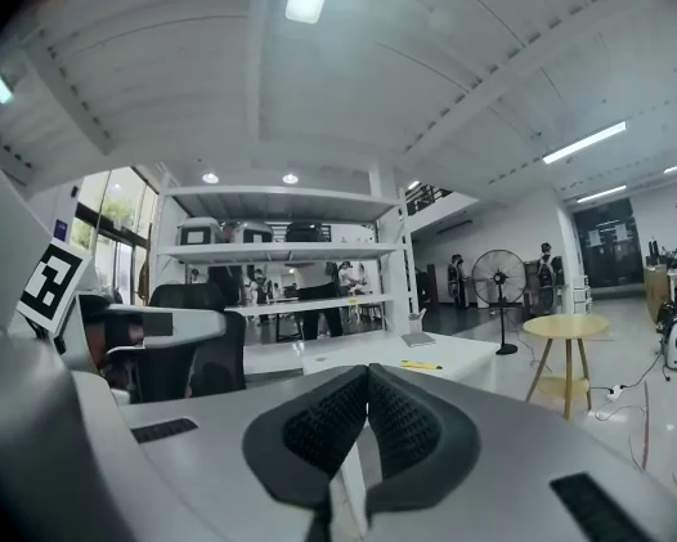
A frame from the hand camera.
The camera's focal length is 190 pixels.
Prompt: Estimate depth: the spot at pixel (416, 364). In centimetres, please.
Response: about 71 cm

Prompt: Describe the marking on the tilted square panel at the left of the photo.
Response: It has a blocky black-and-white pattern like a fiducial marker, with a white border.

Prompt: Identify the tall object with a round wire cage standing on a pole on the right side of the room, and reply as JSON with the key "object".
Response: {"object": "pedestal fan"}

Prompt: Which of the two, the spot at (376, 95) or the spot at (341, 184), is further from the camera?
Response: the spot at (341, 184)

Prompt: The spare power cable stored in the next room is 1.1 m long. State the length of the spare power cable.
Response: The spare power cable is 1.1 m long.

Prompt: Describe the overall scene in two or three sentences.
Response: This is a bright indoor workspace with a white ceiling, strip lights and tall windows on the left. A white shelving unit stands behind a white table in the middle, with people visible beyond it, and a round yellowish table is on the right. Dark gripper fingers fill the lower foreground.

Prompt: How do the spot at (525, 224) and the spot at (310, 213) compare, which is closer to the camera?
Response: the spot at (310, 213)

